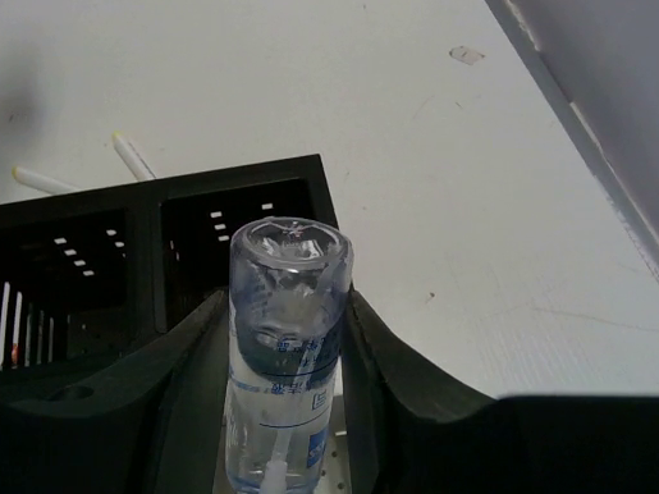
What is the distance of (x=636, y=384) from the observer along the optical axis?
0.342m

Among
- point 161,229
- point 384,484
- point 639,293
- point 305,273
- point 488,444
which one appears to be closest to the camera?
point 488,444

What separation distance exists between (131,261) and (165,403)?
170 millimetres

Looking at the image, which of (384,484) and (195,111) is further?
(195,111)

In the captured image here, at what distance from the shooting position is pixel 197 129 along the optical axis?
44.5 cm

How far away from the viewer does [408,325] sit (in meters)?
0.358

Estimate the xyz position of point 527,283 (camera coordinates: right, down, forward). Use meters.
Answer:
(0.147, 0.027, 0.377)

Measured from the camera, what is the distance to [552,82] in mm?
496

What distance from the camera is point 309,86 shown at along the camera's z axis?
0.474m

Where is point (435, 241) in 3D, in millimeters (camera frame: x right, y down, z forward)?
(82, -4, 393)

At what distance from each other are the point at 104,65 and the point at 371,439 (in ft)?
1.671

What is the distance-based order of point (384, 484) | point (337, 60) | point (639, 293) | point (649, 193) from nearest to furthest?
1. point (384, 484)
2. point (639, 293)
3. point (649, 193)
4. point (337, 60)

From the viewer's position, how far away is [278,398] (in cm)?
15.2

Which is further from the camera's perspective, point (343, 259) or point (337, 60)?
point (337, 60)

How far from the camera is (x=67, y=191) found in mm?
409

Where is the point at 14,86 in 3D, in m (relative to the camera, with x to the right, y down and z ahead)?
(-0.306, -0.156, 0.471)

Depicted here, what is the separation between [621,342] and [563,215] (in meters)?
0.107

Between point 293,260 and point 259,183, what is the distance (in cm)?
12.0

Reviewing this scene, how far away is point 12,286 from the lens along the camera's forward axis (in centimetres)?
26.2

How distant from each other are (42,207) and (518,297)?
0.315 metres

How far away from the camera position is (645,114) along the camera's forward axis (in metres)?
0.412

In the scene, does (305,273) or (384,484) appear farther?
(305,273)

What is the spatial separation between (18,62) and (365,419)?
1.817ft
